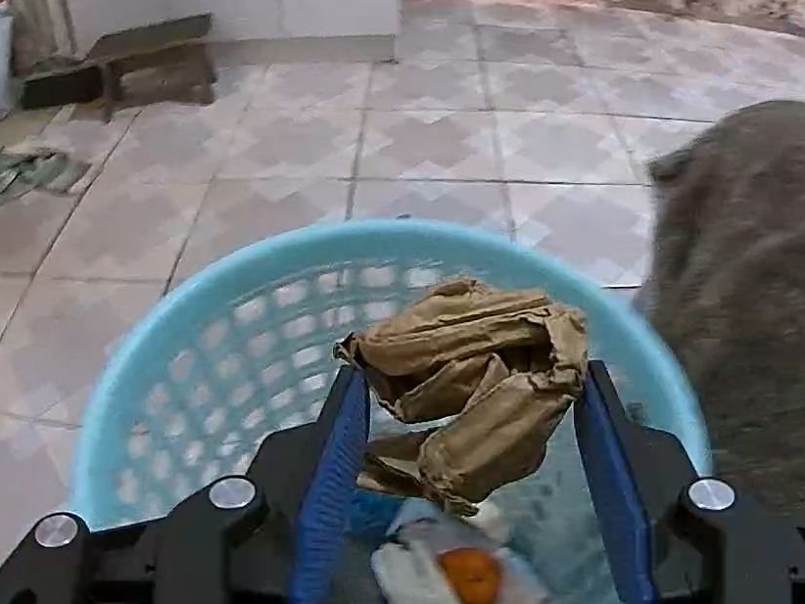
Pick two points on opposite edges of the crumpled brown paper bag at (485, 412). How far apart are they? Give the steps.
Real span ~ 4.2 cm
Edge pixels: (419, 299), (524, 477)
Span in the image = sqrt((524 - 419)**2 + (477 - 299)**2) = 207 px
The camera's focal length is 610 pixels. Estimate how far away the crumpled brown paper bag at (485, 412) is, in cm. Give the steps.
Distance from the camera = focal length * real span / span in the image = 610 * 4.2 / 207 = 12.4 cm
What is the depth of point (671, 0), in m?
2.164
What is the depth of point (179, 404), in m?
0.265
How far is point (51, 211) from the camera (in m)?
1.069
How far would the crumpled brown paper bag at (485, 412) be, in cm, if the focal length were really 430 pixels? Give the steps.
Distance from the camera = focal length * real span / span in the image = 430 * 4.2 / 207 = 8.7 cm
